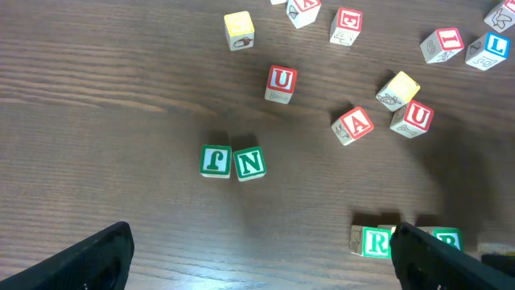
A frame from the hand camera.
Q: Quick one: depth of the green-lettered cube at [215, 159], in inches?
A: It's 10.5 inches away.
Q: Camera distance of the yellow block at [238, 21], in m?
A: It's about 0.306 metres away.
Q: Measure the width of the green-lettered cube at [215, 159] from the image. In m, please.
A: That'd be about 0.030 metres.
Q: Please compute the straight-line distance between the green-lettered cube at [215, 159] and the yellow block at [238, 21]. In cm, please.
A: Roughly 16.6 centimetres.
